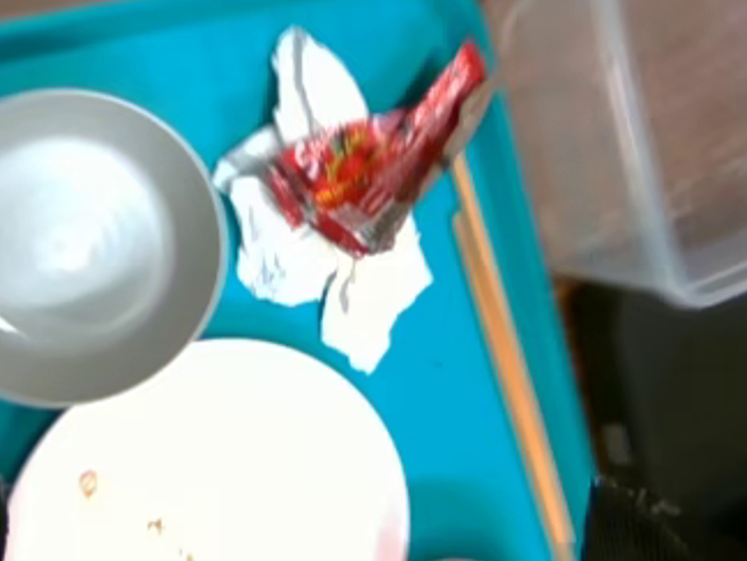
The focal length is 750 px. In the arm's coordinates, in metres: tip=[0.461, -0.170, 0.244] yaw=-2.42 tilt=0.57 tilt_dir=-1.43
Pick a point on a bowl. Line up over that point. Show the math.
Bowl: at (61, 234)
Spot straight below the gripper: (113, 327)
Error right in the image ≈ -0.020 m
Error up in the image ≈ 0.038 m
Image right, in the arm's axes = (cos(yaw), sin(yaw)) = (cos(-2.42), sin(-2.42)) = (-0.751, -0.661)
Image up, in the arm's axes = (-sin(yaw), cos(yaw)) = (0.661, -0.751)
Move = error right * image right + error up * image up = -0.020 * (-0.751, -0.661) + 0.038 * (0.661, -0.751) = (0.040, -0.015) m
Goal = tip + move = (0.461, -0.170) + (0.040, -0.015) = (0.501, -0.185) m
Distance to move = sqrt(0.040^2 + (-0.015)^2) = 0.043 m
Lined up before the move (within 0.02 m)? 0.043 >= 0.02, so no
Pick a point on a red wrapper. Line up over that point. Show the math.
Red wrapper: at (349, 178)
Spot straight below the gripper: (113, 327)
Error right in the image ≈ 0.102 m
Error up in the image ≈ 0.063 m
Image right, in the arm's axes = (cos(yaw), sin(yaw)) = (cos(-2.42), sin(-2.42)) = (-0.751, -0.661)
Image up, in the arm's axes = (-sin(yaw), cos(yaw)) = (0.661, -0.751)
Move = error right * image right + error up * image up = 0.102 * (-0.751, -0.661) + 0.063 * (0.661, -0.751) = (-0.035, -0.115) m
Goal = tip + move = (0.461, -0.170) + (-0.035, -0.115) = (0.426, -0.285) m
Distance to move = sqrt((-0.035)^2 + (-0.115)^2) = 0.120 m
Lined up before the move (within 0.02 m)? 0.120 >= 0.02, so no
